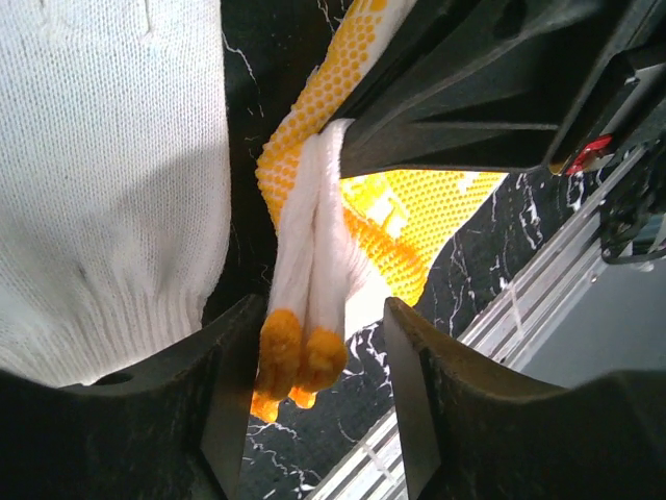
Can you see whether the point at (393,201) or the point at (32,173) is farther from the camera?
The point at (393,201).

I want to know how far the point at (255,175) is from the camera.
166 mm.

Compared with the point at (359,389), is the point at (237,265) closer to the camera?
Yes.

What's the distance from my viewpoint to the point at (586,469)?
39 mm.

